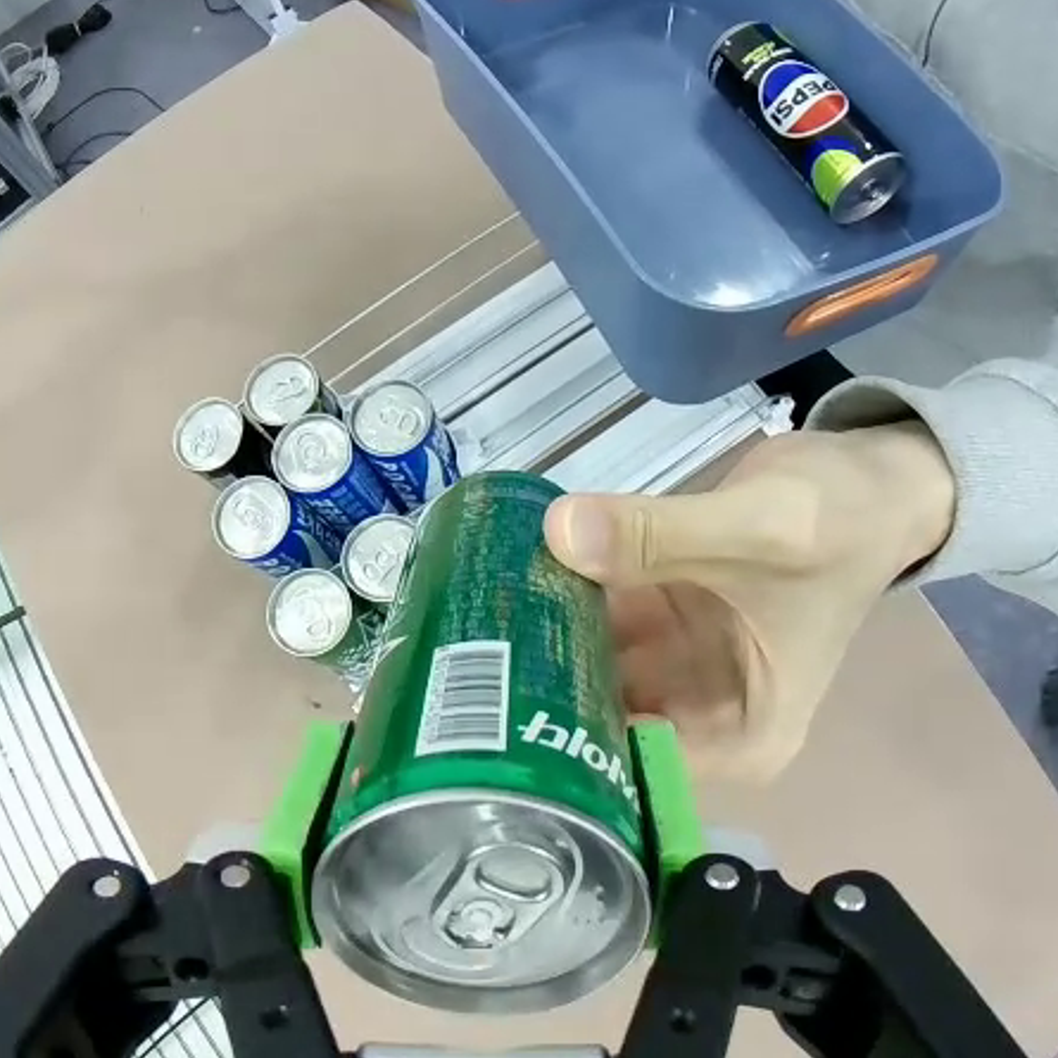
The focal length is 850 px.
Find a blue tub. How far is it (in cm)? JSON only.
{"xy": [714, 272], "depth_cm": 40.4}
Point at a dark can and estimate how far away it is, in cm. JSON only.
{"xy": [788, 96], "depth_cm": 36.7}
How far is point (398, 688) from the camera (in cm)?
12.9
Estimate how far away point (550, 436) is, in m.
0.64
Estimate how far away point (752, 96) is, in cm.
38.4
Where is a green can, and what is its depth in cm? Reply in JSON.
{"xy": [481, 880], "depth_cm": 10.8}
